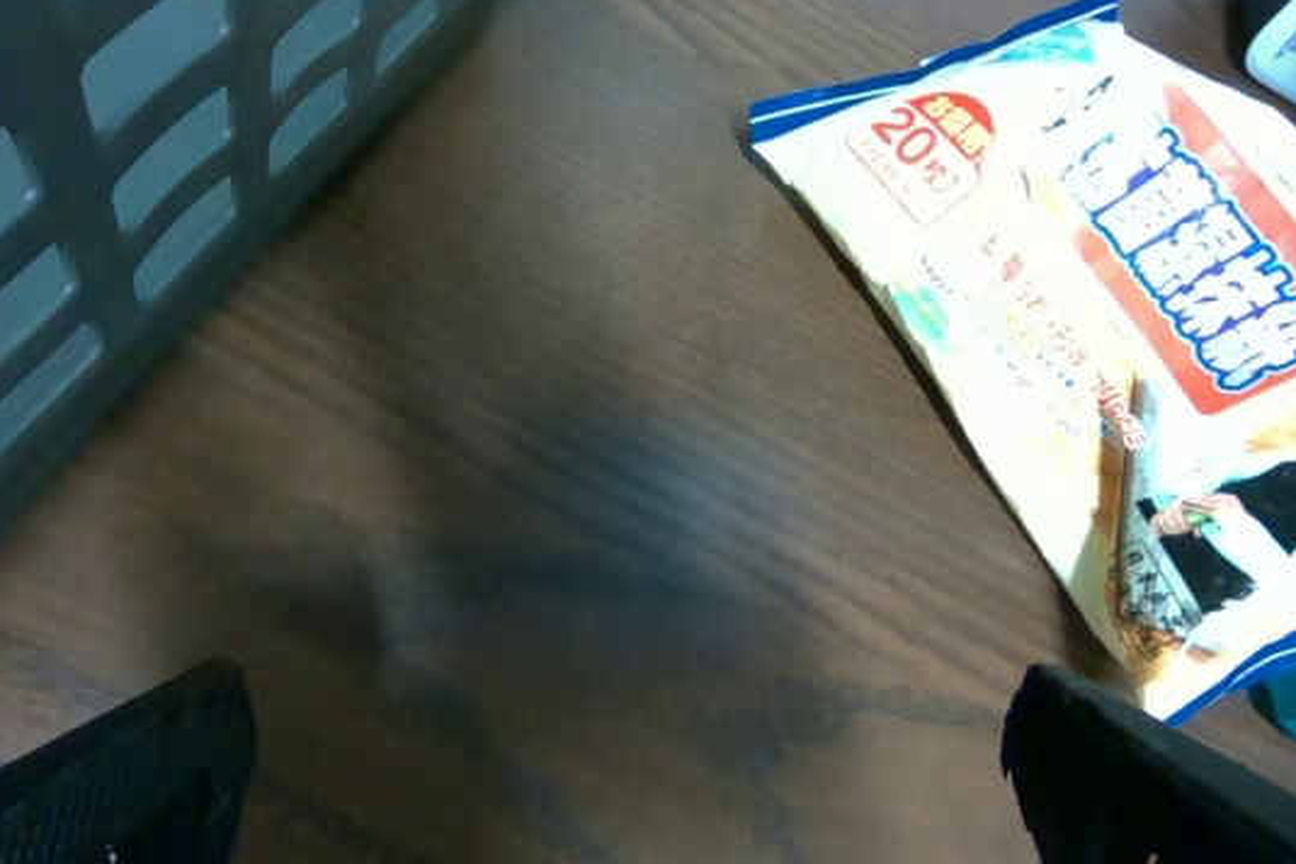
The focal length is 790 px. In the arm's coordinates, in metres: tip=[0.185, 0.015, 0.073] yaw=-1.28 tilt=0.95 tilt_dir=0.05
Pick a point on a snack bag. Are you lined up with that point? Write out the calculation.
Snack bag: at (1129, 307)
Where the gripper would land, going straight down: (494, 749)
Gap right in the picture ~ 0.169 m
Gap up in the picture ~ 0.122 m
Picture right, in the arm's axes = (cos(yaw), sin(yaw)) = (cos(-1.28), sin(-1.28)) = (0.287, -0.958)
Picture up, in the arm's axes = (-sin(yaw), cos(yaw)) = (0.958, 0.287)
Move = gap right * picture right + gap up * picture up = 0.169 * (0.287, -0.958) + 0.122 * (0.958, 0.287) = (0.165, -0.127) m
Target = tip + move = (0.185, 0.015) + (0.165, -0.127) = (0.350, -0.112) m
Distance to move = sqrt(0.165**2 + (-0.127)**2) = 0.208 m
Lined up (within 0.02 m)? 0.208 >= 0.02, so no
